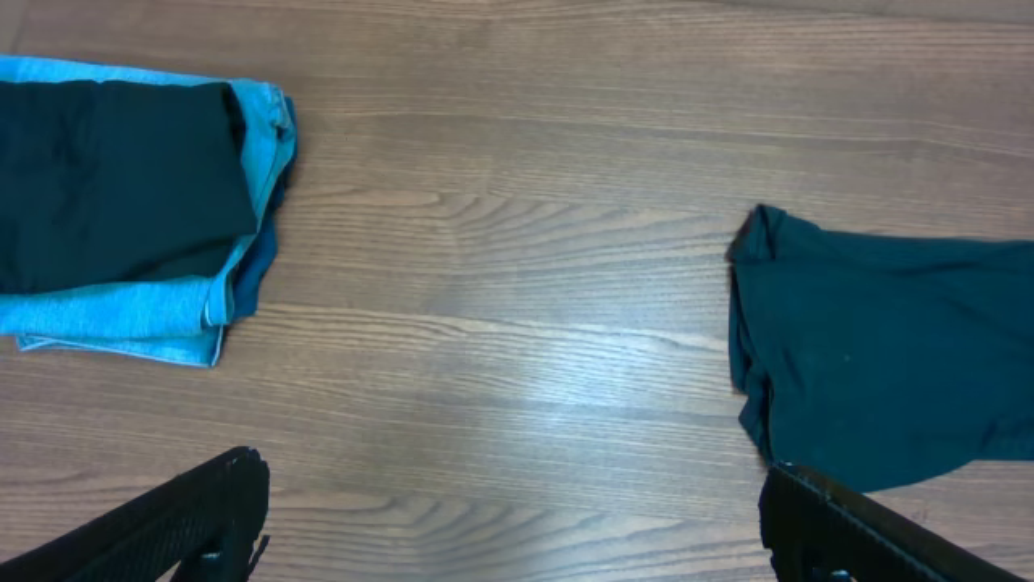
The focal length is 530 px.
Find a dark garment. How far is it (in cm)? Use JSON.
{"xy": [881, 322], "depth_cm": 48.4}
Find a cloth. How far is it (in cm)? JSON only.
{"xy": [159, 322], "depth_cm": 42.3}
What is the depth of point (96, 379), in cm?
47.6
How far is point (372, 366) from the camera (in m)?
0.481
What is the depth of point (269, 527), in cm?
44.8
